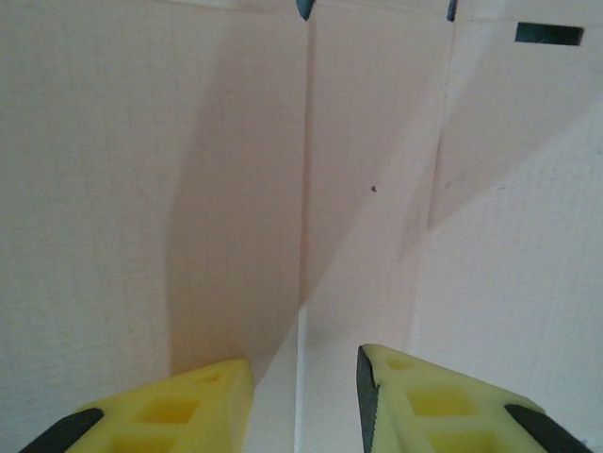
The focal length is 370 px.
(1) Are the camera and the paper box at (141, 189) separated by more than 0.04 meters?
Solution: yes
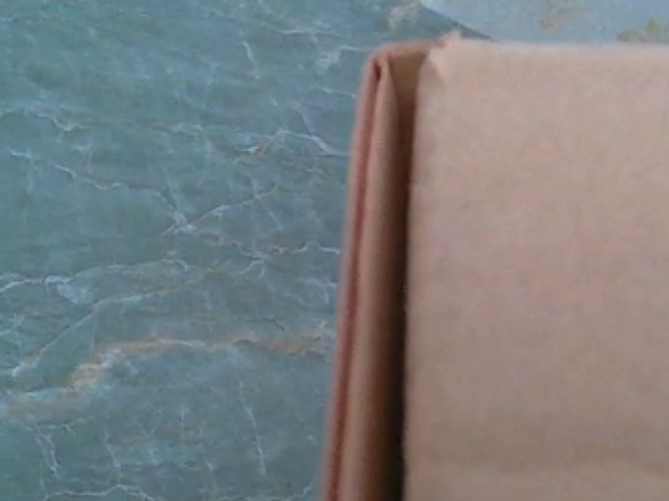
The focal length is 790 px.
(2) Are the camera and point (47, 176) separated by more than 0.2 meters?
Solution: yes
